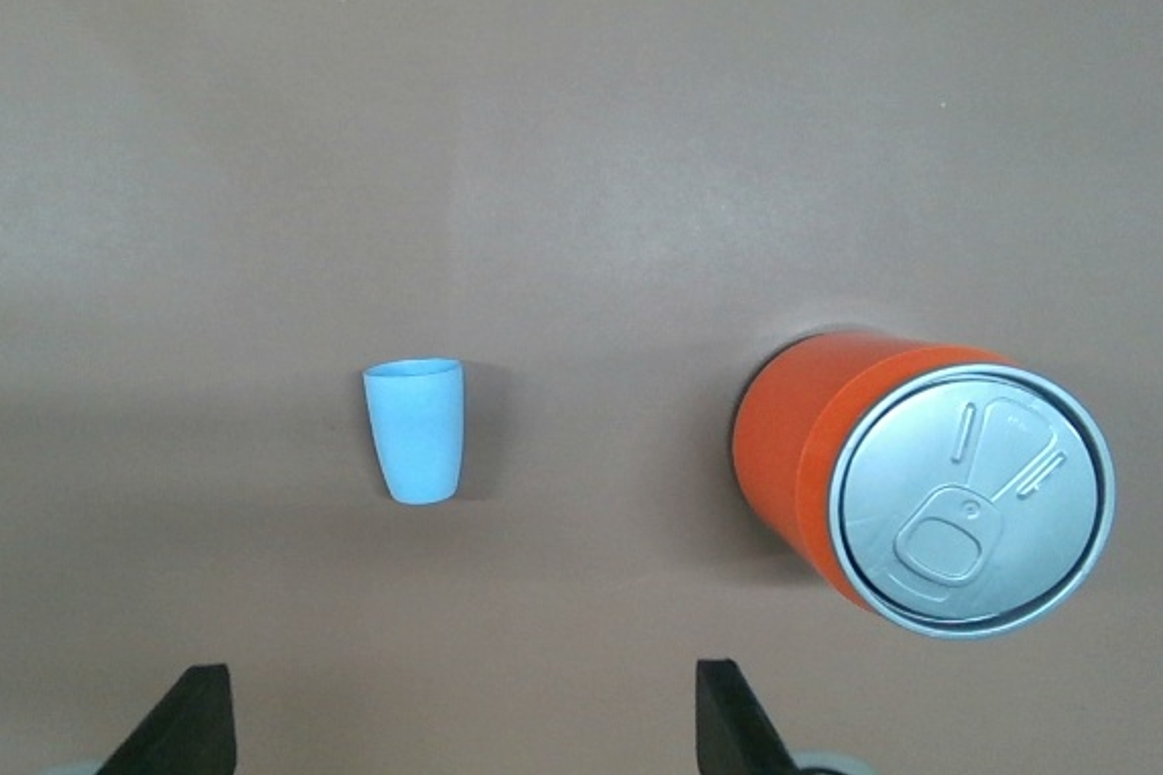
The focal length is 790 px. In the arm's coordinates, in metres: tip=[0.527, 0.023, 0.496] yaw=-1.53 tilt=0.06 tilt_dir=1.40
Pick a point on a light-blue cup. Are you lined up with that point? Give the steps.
Light-blue cup: at (415, 395)
Where the gripper would land: (534, 397)
Offset right in the image: about -0.087 m
Offset up in the image: about 0.011 m
Image right, in the arm's axes = (cos(yaw), sin(yaw)) = (cos(-1.53), sin(-1.53)) = (0.041, -0.999)
Image up, in the arm's axes = (-sin(yaw), cos(yaw)) = (0.999, 0.041)
Move = offset right * image right + offset up * image up = -0.087 * (0.041, -0.999) + 0.011 * (0.999, 0.041) = (0.007, 0.087) m
New position = tip + move = (0.527, 0.023) + (0.007, 0.087) = (0.534, 0.110) m
Distance to move = sqrt(0.007^2 + 0.087^2) = 0.087 m
Lined up (within 0.02 m)? 0.087 >= 0.02, so no
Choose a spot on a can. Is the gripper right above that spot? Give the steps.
Can: at (934, 474)
Where the gripper would land: (534, 397)
Offset right in the image: about 0.234 m
Offset up in the image: about -0.022 m
Image right, in the arm's axes = (cos(yaw), sin(yaw)) = (cos(-1.53), sin(-1.53)) = (0.041, -0.999)
Image up, in the arm's axes = (-sin(yaw), cos(yaw)) = (0.999, 0.041)
Move = offset right * image right + offset up * image up = 0.234 * (0.041, -0.999) + (-0.022) * (0.999, 0.041) = (-0.012, -0.235) m
New position = tip + move = (0.527, 0.023) + (-0.012, -0.235) = (0.515, -0.212) m
Distance to move = sqrt((-0.012)^2 + (-0.235)^2) = 0.235 m
Lined up (within 0.02 m)? 0.235 >= 0.02, so no
